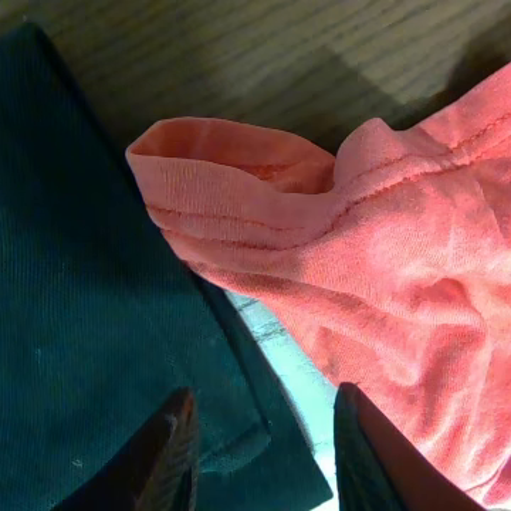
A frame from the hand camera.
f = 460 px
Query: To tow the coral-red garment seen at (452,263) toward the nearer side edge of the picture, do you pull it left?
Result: no
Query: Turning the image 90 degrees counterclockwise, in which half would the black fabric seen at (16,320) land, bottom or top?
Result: bottom
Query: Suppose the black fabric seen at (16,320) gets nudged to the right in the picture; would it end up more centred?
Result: yes
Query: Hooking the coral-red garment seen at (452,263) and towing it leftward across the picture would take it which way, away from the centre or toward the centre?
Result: toward the centre
